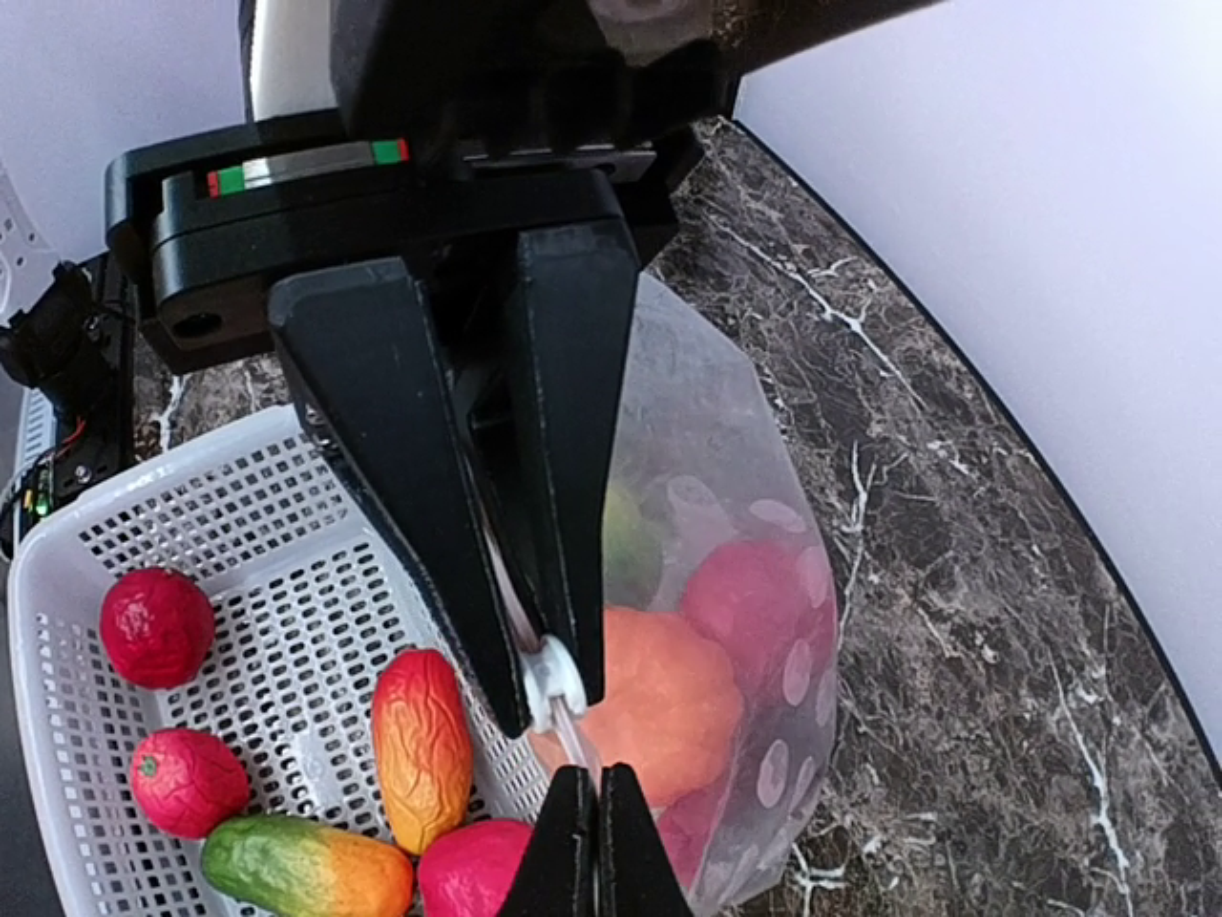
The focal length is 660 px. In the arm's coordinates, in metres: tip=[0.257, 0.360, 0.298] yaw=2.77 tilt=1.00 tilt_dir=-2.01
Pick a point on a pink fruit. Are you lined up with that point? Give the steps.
Pink fruit: at (468, 868)
Spot straight below the gripper: (549, 811)
Gap right in the image ≈ -0.038 m
Gap up in the image ≈ -0.030 m
Image right, in the arm's axes = (cos(yaw), sin(yaw)) = (cos(2.77), sin(2.77)) = (-0.932, 0.363)
Image up, in the arm's axes = (-sin(yaw), cos(yaw)) = (-0.363, -0.932)
Move = gap right · image right + gap up · image up = -0.038 · (-0.932, 0.363) + (-0.030) · (-0.363, -0.932) = (0.046, 0.014) m
New position = tip + move = (0.257, 0.360) + (0.046, 0.014) = (0.303, 0.374) m
Length of the move = √(0.046² + 0.014²) = 0.048 m
Lined up (within 0.02 m)? 0.048 ≥ 0.02, so no
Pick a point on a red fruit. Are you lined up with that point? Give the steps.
Red fruit: at (159, 621)
Spot straight below the gripper: (549, 811)
Gap right in the image ≈ -0.221 m
Gap up in the image ≈ 0.075 m
Image right, in the arm's axes = (cos(yaw), sin(yaw)) = (cos(2.77), sin(2.77)) = (-0.932, 0.363)
Image up, in the arm's axes = (-sin(yaw), cos(yaw)) = (-0.363, -0.932)
Move = gap right · image right + gap up · image up = -0.221 · (-0.932, 0.363) + 0.075 · (-0.363, -0.932) = (0.179, -0.150) m
New position = tip + move = (0.257, 0.360) + (0.179, -0.150) = (0.436, 0.210) m
Length of the move = √(0.179² + (-0.150)²) = 0.234 m
Lined up (within 0.02 m)? 0.234 ≥ 0.02, so no
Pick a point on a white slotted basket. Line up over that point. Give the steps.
White slotted basket: at (243, 511)
Spot straight below the gripper: (549, 811)
Gap right in the image ≈ -0.191 m
Gap up in the image ≈ 0.154 m
Image right, in the arm's axes = (cos(yaw), sin(yaw)) = (cos(2.77), sin(2.77)) = (-0.932, 0.363)
Image up, in the arm's axes = (-sin(yaw), cos(yaw)) = (-0.363, -0.932)
Move = gap right · image right + gap up · image up = -0.191 · (-0.932, 0.363) + 0.154 · (-0.363, -0.932) = (0.122, -0.213) m
New position = tip + move = (0.257, 0.360) + (0.122, -0.213) = (0.379, 0.147) m
Length of the move = √(0.122² + (-0.213)²) = 0.245 m
Lined up before the move (within 0.02 m)? 0.245 ≥ 0.02, so no
